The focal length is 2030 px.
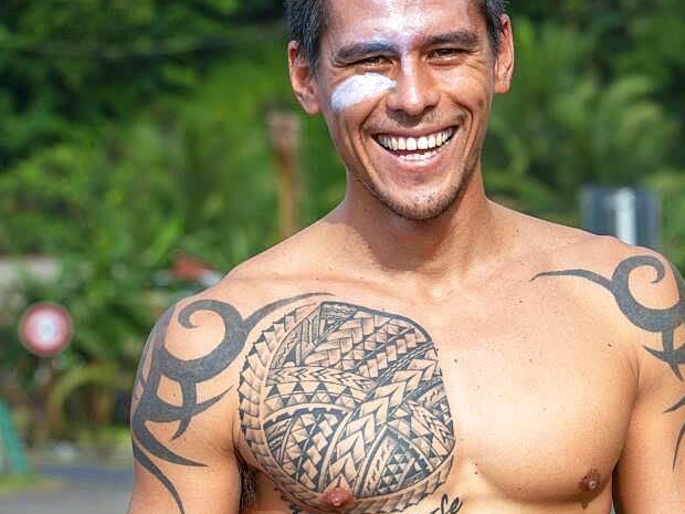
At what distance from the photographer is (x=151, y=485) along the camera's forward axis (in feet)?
12.0

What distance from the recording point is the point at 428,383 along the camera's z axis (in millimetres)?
3715

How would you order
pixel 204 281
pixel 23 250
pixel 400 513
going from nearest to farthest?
pixel 400 513, pixel 204 281, pixel 23 250

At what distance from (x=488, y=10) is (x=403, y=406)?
74cm

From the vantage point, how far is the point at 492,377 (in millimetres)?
3712

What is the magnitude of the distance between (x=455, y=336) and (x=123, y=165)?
50297 millimetres

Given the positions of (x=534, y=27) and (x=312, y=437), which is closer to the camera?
(x=312, y=437)

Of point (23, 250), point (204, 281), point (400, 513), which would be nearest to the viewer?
point (400, 513)

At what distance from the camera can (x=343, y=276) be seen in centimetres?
393

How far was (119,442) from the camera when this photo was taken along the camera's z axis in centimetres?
3379

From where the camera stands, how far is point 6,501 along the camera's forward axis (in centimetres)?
2347

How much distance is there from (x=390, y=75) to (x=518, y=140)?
43103 mm

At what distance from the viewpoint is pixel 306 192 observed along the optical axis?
53.1 meters

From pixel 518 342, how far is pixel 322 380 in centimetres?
37

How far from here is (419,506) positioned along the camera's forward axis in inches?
142

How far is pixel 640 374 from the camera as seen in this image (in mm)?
3781

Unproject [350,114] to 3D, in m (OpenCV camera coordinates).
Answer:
(0.02, -0.26, 3.69)

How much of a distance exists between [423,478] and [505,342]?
0.32m

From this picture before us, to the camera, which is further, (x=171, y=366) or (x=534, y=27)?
(x=534, y=27)

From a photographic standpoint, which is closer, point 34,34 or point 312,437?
point 312,437

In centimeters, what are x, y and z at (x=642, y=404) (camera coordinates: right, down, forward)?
(56, 27, 376)

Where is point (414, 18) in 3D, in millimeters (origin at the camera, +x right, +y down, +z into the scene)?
(132, -434, 3688)

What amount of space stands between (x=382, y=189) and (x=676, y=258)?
35605 millimetres
